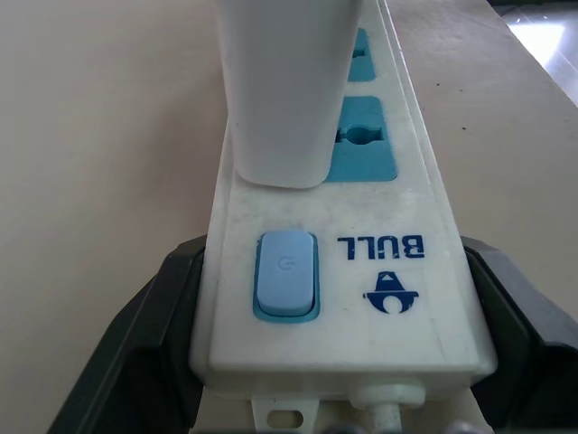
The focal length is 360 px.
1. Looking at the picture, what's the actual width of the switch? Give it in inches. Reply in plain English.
The switch measures 0.5 inches across.
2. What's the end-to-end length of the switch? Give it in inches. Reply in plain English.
The object referred to as the switch is roughly 0.7 inches long.
